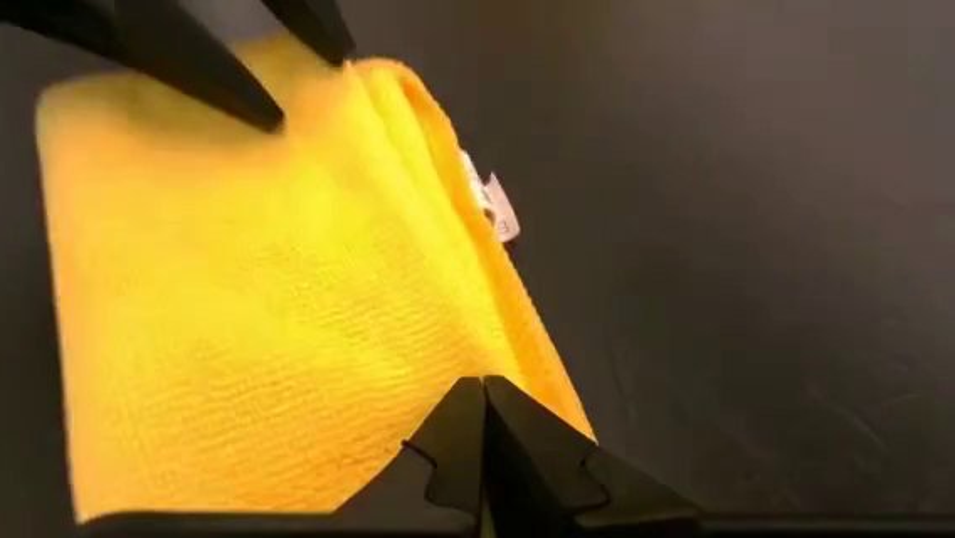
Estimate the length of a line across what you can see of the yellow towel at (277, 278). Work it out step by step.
True size ≈ 9.8 cm
Endpoints: (59, 326), (491, 233)
Size in pixels = √((491 − 59)² + (326 − 233)²) = 442 px
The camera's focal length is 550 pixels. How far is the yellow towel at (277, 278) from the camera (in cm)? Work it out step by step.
Distance from the camera = focal length × true size / size in pixels = 550 × 9.8 / 442 = 12.2 cm
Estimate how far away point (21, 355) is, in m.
0.142
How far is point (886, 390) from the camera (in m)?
0.131
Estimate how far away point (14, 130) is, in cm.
18.3
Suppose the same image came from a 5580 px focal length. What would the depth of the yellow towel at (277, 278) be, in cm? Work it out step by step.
Distance from the camera = focal length × true size / size in pixels = 5580 × 9.8 / 442 = 123.7 cm
